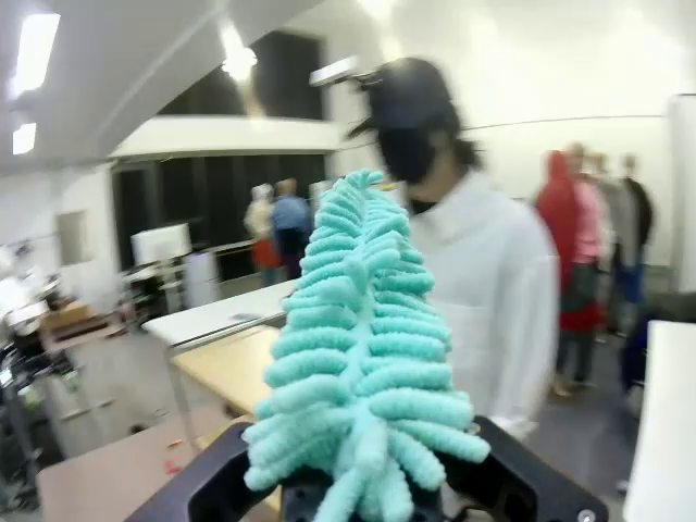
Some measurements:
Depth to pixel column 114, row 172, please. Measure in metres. 5.113
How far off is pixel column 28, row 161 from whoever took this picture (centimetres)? 412.4
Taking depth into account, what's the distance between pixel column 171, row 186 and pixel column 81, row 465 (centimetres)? 559.0
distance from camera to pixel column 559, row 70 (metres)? 4.338
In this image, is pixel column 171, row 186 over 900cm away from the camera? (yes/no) no
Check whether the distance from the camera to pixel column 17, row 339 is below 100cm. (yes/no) yes
